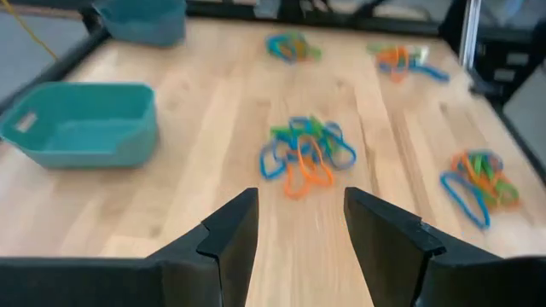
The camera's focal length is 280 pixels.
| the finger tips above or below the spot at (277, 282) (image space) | above |
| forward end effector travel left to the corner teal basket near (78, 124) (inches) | 10.8 |
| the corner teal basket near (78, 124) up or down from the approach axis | down |
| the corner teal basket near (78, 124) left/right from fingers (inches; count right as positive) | -11.2 |
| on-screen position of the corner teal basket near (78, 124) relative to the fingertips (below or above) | above |
